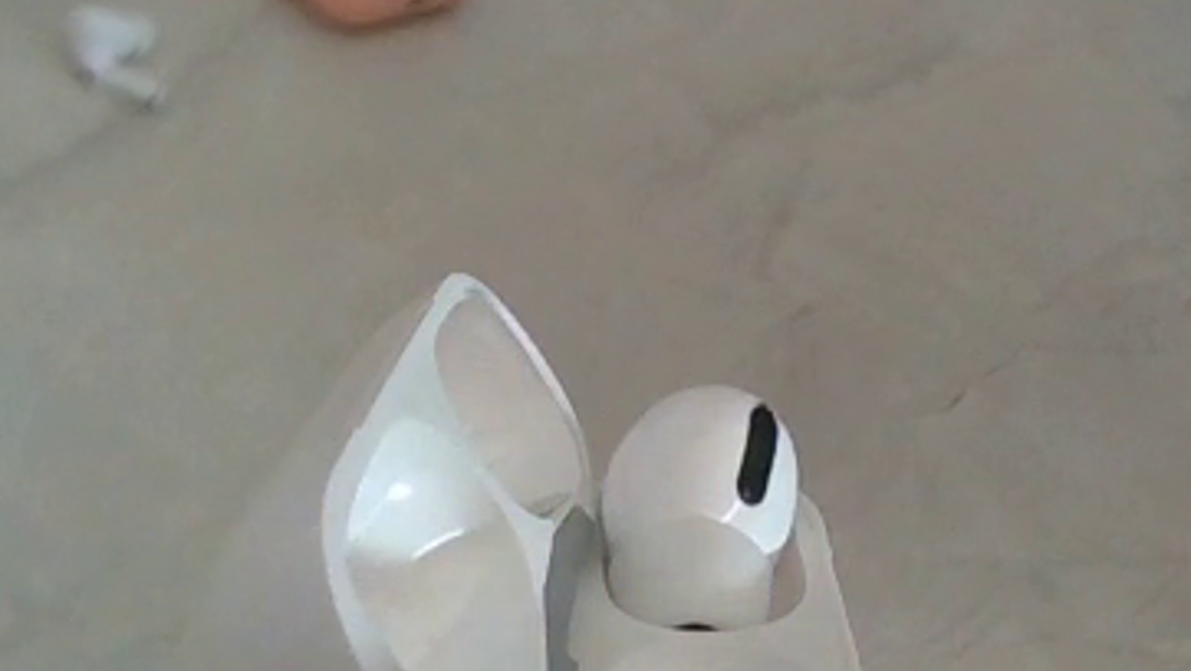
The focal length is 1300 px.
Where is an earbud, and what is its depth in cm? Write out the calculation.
Pixel: (702, 485)
Edges: (603, 506), (794, 506)
Span in pixels = 794 - 603 = 191 px
Real span ≈ 1.5 cm
Distance = focal length * real span / span in pixels = 1300 * 1.5 / 191 = 10.2 cm
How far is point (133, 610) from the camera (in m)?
0.26
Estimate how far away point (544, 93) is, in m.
0.41
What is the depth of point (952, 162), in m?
0.48
